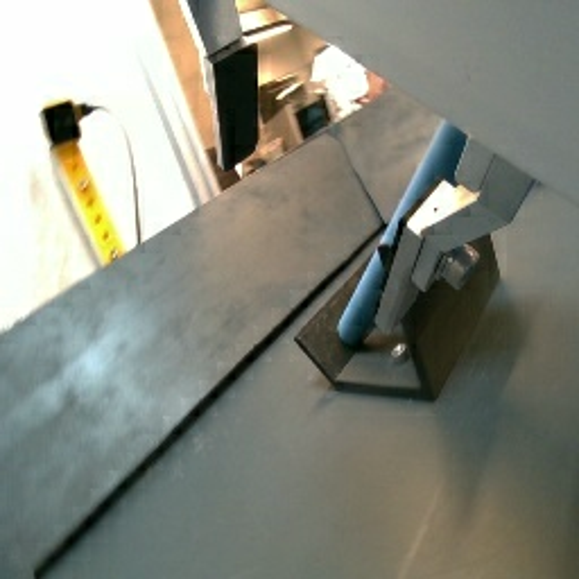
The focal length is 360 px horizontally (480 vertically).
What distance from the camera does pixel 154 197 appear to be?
57.6 centimetres

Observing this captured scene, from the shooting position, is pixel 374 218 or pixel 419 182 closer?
pixel 419 182

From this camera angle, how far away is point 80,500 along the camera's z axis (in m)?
0.293

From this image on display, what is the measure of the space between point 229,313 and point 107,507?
0.188 m

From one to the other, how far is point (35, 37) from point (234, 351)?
0.450 meters

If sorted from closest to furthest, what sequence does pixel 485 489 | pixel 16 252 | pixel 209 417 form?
pixel 485 489 < pixel 209 417 < pixel 16 252

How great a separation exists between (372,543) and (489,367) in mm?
104

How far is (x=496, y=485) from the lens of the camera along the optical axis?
14.5 centimetres

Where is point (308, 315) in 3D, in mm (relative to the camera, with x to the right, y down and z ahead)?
(31, 21, 419)

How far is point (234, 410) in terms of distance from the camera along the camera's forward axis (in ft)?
1.070

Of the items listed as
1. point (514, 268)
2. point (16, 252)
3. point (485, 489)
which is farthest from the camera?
point (16, 252)

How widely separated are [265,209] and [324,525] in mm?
404

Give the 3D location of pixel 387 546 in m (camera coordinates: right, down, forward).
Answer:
(0.045, 0.081, 0.149)

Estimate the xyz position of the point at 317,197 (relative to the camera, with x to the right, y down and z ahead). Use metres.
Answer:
(0.056, -0.112, 0.565)

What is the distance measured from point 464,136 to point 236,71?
0.390ft

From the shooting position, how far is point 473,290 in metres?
0.240

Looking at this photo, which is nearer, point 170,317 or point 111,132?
point 170,317

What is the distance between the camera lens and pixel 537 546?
0.399 feet

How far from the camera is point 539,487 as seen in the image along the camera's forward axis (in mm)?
136

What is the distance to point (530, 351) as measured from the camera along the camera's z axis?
0.193 m

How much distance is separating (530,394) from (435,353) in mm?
48

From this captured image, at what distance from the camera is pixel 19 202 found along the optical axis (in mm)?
462
